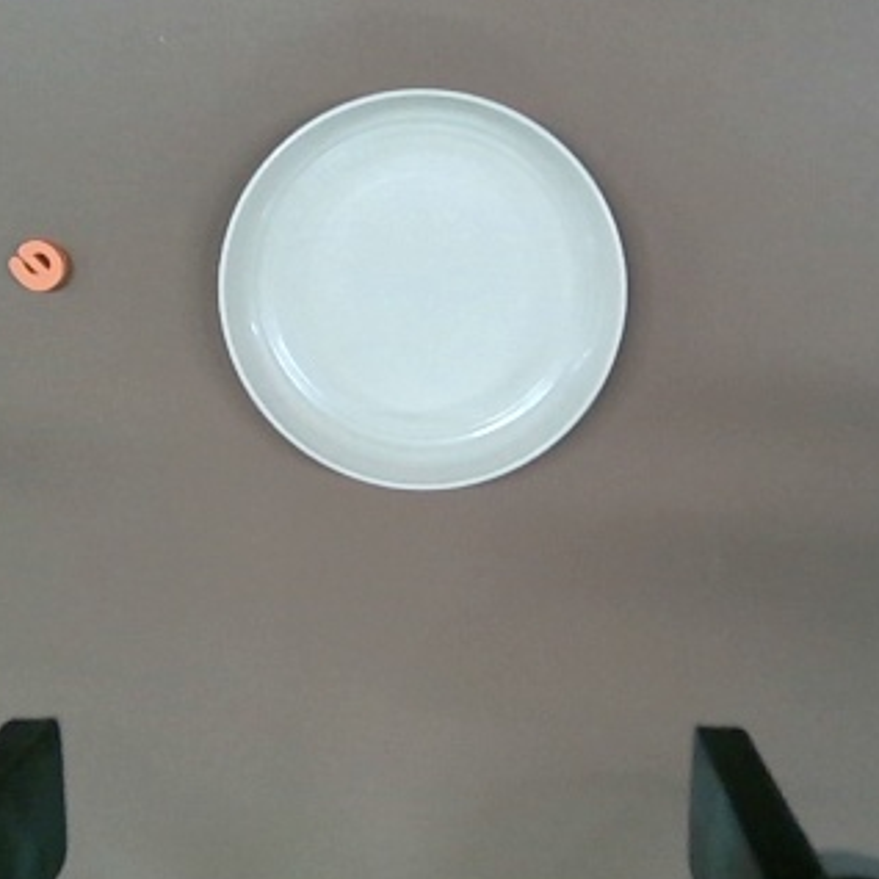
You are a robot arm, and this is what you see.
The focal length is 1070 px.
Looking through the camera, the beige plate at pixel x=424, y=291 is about 53.9 cm away.
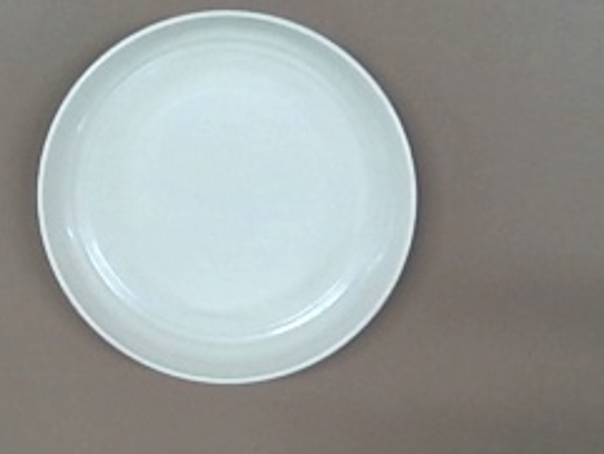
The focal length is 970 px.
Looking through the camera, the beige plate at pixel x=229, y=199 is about 52.7 cm away.
